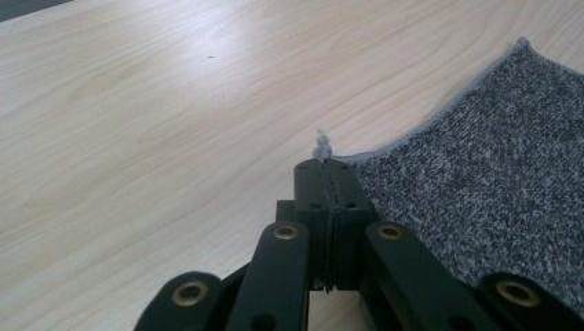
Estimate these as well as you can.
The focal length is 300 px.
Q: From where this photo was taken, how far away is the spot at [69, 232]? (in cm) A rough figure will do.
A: approximately 16 cm
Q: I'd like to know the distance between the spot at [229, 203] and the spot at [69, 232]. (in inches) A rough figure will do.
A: approximately 3 in
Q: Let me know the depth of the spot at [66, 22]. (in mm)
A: approximately 241 mm
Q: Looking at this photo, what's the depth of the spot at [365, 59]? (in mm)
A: approximately 243 mm
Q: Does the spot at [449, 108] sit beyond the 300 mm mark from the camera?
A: nope
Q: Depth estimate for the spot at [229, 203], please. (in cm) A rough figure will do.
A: approximately 17 cm
